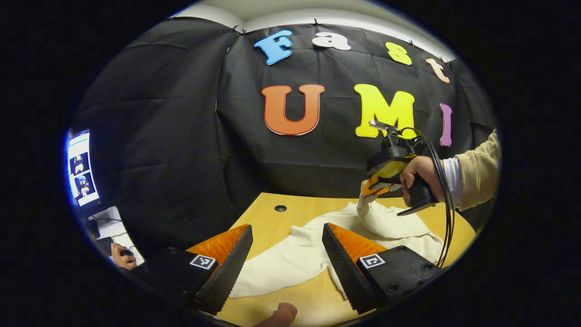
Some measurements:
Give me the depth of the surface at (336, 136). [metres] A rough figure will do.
About 0.59 m.

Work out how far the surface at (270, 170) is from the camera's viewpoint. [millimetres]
About 681 mm.

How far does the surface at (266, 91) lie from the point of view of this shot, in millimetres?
About 631 mm.

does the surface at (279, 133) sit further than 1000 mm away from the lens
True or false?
False.

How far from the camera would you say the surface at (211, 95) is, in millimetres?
About 604 mm.

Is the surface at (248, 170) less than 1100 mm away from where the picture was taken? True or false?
True.

